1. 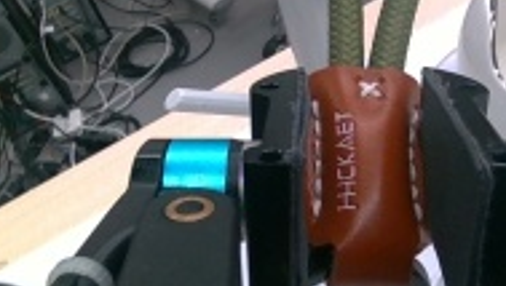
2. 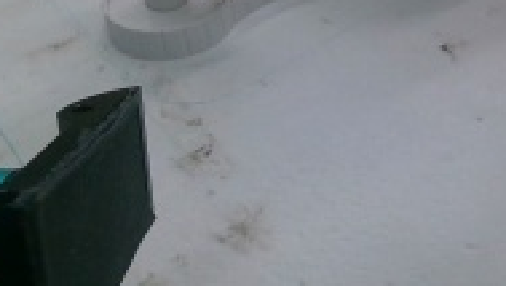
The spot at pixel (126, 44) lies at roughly 0.265 metres from the camera.
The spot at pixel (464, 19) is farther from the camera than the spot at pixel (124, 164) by 0.169 metres.
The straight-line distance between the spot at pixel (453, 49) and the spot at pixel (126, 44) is 0.146 metres.
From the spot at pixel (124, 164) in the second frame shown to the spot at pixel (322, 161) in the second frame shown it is 0.128 metres.
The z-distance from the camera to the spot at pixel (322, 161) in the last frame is 0.216 metres.
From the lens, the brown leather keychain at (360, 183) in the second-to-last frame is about 0.099 metres away.
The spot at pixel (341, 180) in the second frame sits 0.210 metres from the camera.
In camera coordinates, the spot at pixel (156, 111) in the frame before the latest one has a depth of 1.394 metres.
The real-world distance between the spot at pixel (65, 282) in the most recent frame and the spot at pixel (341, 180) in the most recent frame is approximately 0.143 metres.
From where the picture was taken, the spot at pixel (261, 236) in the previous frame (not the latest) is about 0.083 metres away.
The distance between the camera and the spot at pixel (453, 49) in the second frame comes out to 0.253 metres.
